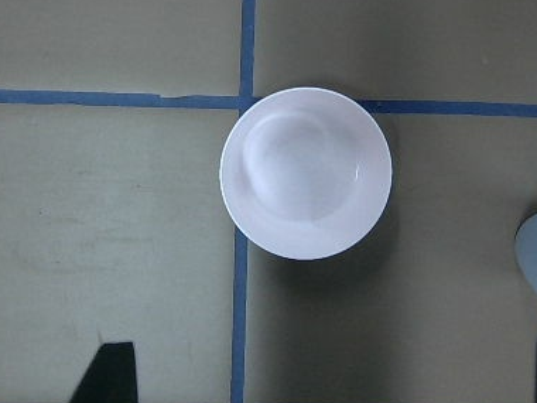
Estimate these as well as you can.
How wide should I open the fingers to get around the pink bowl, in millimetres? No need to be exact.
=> about 124 millimetres
